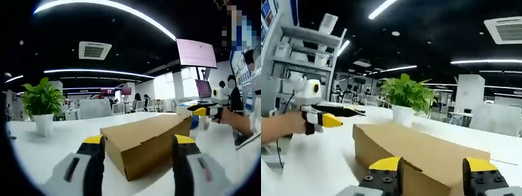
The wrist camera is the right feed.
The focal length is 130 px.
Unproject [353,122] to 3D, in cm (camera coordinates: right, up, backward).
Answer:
(-22.9, -13.9, -74.3)

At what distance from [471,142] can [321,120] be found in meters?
0.652

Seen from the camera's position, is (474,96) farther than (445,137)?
Yes

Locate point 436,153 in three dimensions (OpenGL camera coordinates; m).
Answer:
(0.070, -0.094, -0.195)

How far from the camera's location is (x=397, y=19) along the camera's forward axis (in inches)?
103.68

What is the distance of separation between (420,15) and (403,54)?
2188 mm

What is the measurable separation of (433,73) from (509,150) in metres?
5.119

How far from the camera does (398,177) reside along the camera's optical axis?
0.086m

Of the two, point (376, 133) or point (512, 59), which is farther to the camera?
point (512, 59)

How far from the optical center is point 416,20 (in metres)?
2.503

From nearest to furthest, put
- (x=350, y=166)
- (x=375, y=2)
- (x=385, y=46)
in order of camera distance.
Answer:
(x=350, y=166) < (x=375, y=2) < (x=385, y=46)

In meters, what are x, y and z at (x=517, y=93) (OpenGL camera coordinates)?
(4.791, 0.211, -3.313)

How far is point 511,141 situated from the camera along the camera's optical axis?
500 millimetres

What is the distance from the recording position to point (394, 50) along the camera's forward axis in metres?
4.301

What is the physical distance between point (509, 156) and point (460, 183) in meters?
0.441

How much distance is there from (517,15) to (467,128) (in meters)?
2.164

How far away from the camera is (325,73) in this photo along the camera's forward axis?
91.77 inches

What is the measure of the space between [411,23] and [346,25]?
1.900 metres

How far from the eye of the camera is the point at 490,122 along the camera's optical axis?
2.805 feet

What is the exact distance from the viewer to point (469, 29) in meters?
2.111

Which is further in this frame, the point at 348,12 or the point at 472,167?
the point at 348,12

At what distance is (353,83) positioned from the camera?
5.810m

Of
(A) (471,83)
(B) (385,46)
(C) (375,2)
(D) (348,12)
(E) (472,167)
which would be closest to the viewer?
(E) (472,167)
